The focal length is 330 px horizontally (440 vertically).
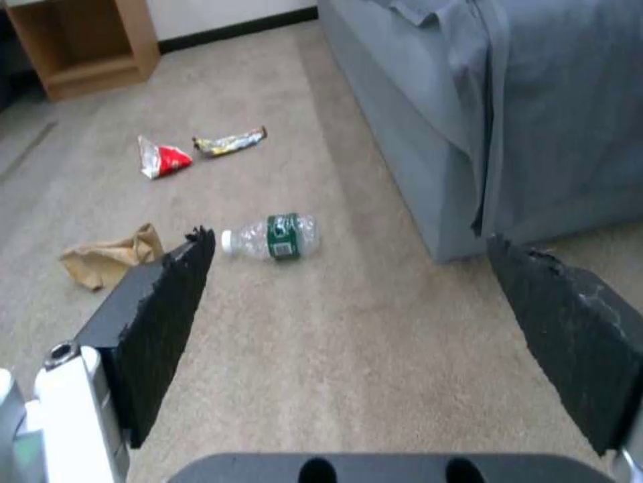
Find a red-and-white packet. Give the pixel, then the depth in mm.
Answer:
(161, 157), 845 mm

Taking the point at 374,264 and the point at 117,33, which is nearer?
the point at 374,264

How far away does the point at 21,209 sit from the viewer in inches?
33.44

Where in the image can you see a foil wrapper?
(229, 141)

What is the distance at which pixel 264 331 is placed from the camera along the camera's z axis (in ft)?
1.686

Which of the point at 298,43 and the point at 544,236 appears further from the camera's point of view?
the point at 298,43

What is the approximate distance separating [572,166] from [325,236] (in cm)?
38.7

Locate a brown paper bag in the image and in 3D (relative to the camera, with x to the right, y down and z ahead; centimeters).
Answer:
[110, 255], at (-39.2, 1.9, 60.3)

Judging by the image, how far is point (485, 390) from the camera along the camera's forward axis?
1.359 ft

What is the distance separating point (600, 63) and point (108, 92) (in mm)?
1600

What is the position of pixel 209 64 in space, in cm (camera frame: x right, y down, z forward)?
(-49.6, -59.1, 143.9)

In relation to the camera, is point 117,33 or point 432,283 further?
point 117,33

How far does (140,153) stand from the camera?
887 mm

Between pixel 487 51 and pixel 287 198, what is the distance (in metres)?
0.472

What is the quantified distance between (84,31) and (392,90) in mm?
1589

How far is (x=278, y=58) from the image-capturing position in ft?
4.458

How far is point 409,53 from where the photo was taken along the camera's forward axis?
0.470m

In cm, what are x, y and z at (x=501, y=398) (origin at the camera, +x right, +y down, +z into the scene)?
(22.4, 14.6, 40.7)

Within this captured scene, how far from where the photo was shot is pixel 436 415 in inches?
15.89

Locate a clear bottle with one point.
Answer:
(274, 236)

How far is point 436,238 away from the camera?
529mm
